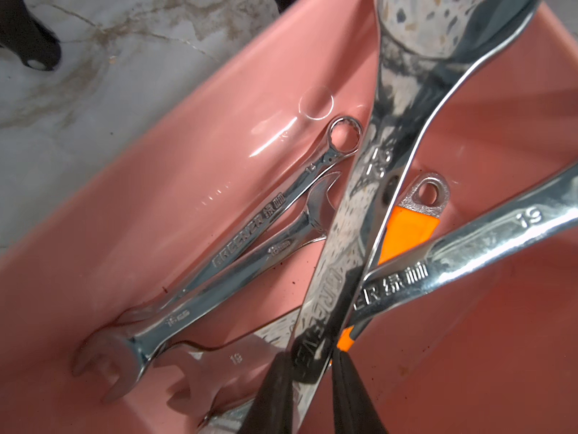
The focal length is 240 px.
From the fingertips, how far forward (along the gripper axis) is the salmon-pink storage box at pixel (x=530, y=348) (millimetres)? Roughly is fine.
Answer: 13mm
Do I correct left or right to get aligned with the wrench at pixel (x=130, y=344)?
Answer: Left
How far is the salmon-pink storage box laterally from where the fingertips are (millimetres)? Roughly is fine.
Answer: 99mm to the right
Is the wrench at pixel (x=130, y=344) still farther away than 50mm along the line the tool tip is pointing?
Answer: Nope
